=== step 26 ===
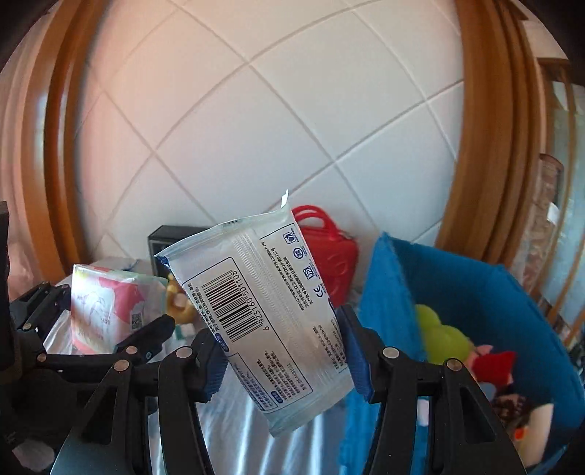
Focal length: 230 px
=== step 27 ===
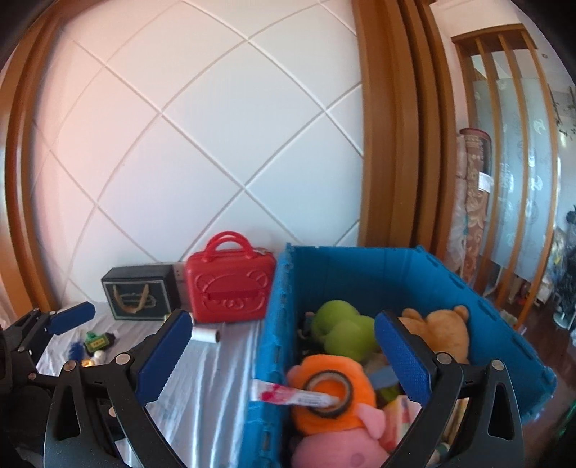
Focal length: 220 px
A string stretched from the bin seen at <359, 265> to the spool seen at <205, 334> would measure 49.3 cm.
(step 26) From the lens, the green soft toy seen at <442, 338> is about 32.8 cm away.
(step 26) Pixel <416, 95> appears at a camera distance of 52.0 cm.
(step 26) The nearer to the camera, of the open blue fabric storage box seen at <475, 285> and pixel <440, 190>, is the open blue fabric storage box seen at <475, 285>.
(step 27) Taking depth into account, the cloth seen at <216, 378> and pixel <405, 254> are 61.9 cm apart.
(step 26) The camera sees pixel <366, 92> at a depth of 53.4 cm.
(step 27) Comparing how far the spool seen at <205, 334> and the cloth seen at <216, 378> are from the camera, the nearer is the cloth.
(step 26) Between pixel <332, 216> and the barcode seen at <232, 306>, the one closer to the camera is the barcode seen at <232, 306>.
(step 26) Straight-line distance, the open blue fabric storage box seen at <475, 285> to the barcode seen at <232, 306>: 66.1 cm.
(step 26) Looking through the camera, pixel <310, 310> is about 10.2 cm away.
